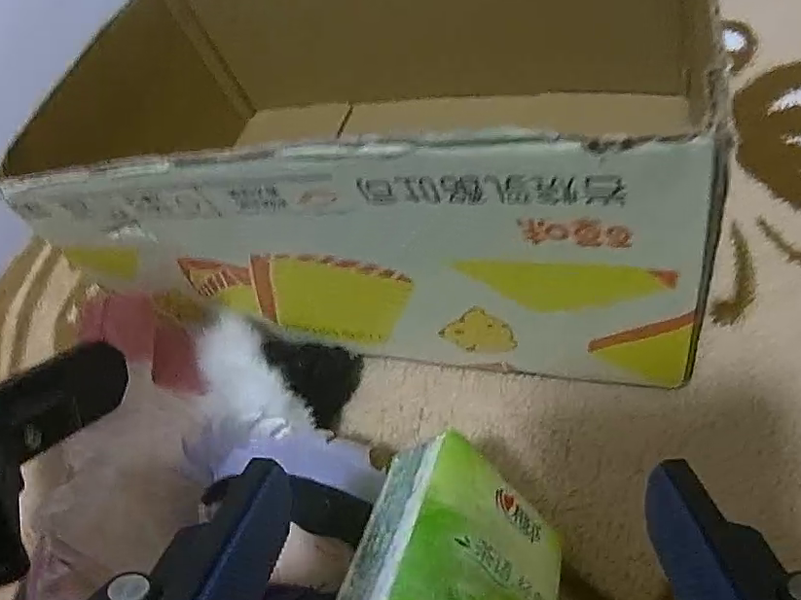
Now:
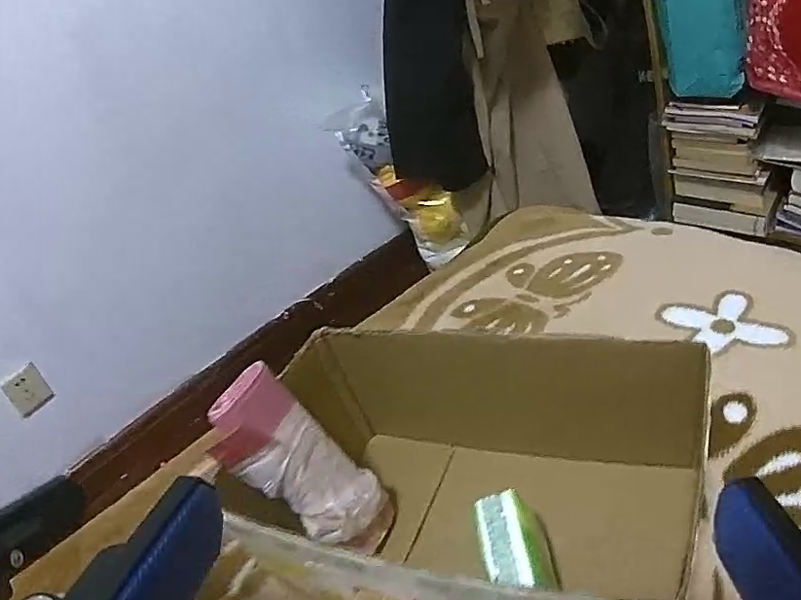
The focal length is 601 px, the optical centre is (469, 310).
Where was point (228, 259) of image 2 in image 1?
hidden
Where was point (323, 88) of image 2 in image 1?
out of view
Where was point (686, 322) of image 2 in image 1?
out of view
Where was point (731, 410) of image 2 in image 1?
[725, 40]
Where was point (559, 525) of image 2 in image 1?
hidden
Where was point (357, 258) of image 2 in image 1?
hidden
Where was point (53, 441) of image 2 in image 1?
out of view
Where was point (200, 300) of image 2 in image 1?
hidden
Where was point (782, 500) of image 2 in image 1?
out of view
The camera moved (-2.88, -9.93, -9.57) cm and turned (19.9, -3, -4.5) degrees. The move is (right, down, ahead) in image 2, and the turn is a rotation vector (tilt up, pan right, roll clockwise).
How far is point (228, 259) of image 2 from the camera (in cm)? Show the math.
In image 1: hidden, so can't triangulate
Depth ≈ 119.6 cm
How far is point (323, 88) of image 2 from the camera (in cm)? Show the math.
In image 1: out of view, so can't triangulate
Depth ≈ 121.8 cm
